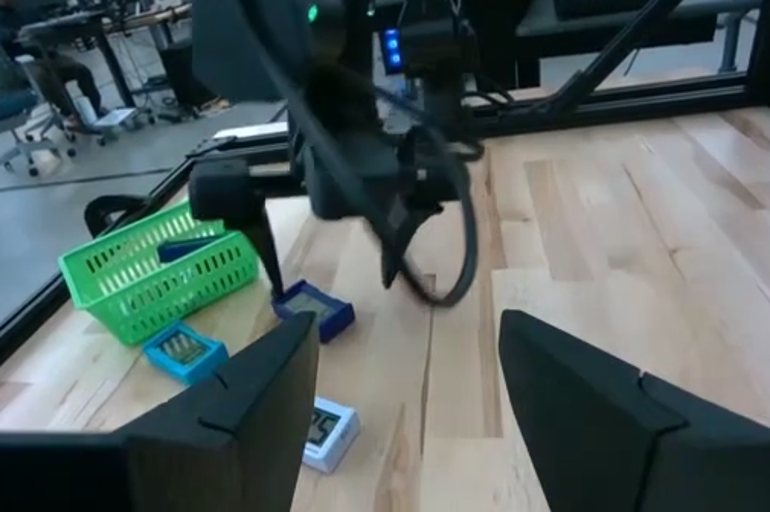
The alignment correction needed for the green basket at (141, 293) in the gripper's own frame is 18.5 centimeters left and 11.1 centimeters down.
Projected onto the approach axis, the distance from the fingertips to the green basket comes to 24.5 centimeters.
